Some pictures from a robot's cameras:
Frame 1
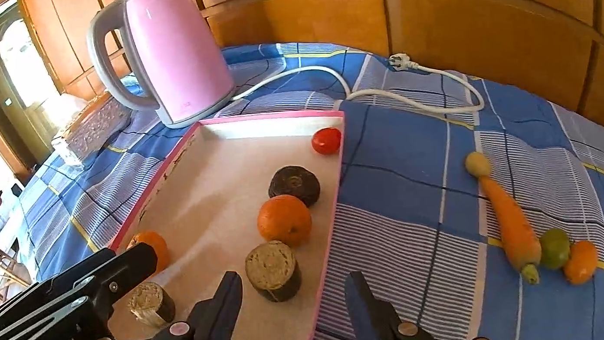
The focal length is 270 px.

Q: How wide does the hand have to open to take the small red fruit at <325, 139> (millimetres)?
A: 29 millimeters
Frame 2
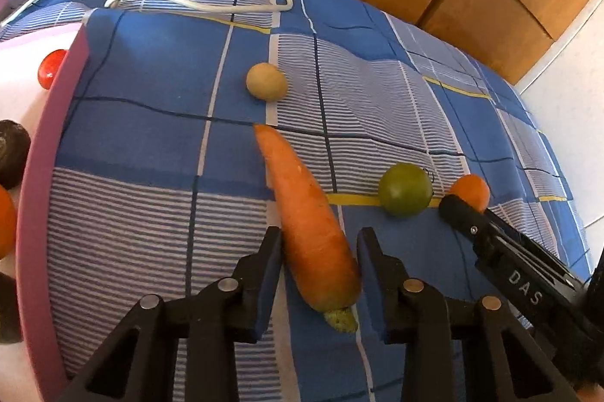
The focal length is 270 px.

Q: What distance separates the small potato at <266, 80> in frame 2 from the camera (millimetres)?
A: 160 millimeters
